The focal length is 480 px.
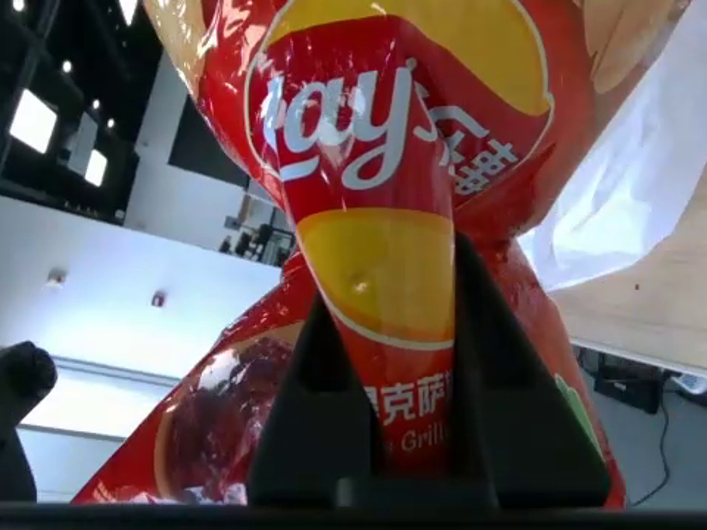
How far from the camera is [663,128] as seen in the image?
286mm

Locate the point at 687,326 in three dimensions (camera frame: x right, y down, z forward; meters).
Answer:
(0.213, 0.039, 0.300)

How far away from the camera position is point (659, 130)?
286mm

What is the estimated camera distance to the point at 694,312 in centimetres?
29.8

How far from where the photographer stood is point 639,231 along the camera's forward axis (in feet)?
1.038

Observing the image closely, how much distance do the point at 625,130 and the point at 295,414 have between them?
0.285 metres

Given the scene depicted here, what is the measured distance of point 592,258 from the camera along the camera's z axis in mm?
355

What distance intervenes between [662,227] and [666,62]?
103mm

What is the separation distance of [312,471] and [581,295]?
378 mm

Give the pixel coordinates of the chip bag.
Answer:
[396, 192]

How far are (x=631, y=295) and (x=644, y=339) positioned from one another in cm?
3.4

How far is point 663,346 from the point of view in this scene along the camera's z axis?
0.314 meters

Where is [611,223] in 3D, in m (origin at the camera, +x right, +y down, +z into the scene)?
(0.173, -0.028, 0.318)

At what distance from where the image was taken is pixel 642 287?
33.6 centimetres

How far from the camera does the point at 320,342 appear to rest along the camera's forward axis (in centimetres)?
8.7
